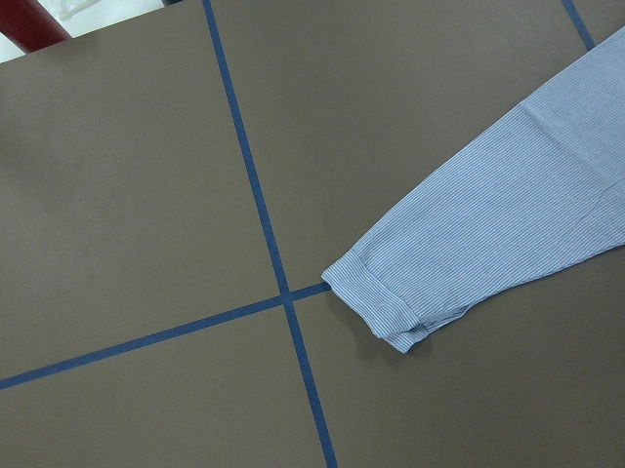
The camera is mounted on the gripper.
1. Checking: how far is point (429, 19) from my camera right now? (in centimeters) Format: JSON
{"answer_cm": 53}
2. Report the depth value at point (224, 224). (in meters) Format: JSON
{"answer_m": 0.49}
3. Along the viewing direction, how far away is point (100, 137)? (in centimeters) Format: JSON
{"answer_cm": 54}
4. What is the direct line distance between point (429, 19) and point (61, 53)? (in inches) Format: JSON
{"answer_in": 18}
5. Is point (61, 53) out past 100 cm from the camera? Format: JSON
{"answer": false}
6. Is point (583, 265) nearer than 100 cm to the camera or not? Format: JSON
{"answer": true}
